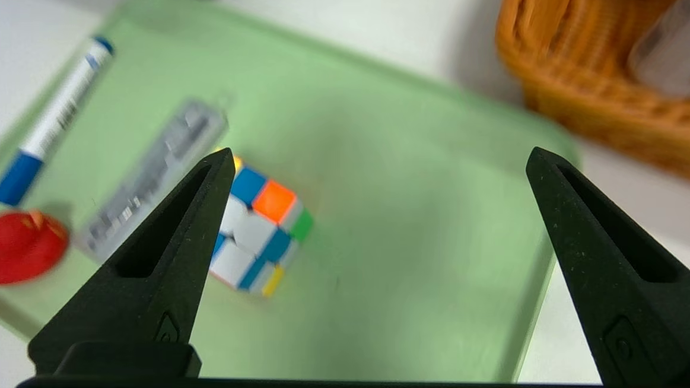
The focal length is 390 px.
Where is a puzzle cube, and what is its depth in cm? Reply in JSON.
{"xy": [264, 226], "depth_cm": 19.9}
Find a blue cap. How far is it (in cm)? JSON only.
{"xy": [14, 184], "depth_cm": 26.8}
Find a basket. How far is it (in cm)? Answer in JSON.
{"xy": [581, 7], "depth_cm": 29.4}
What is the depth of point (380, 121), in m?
0.281
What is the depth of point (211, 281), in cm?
24.5
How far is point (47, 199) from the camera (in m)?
0.274
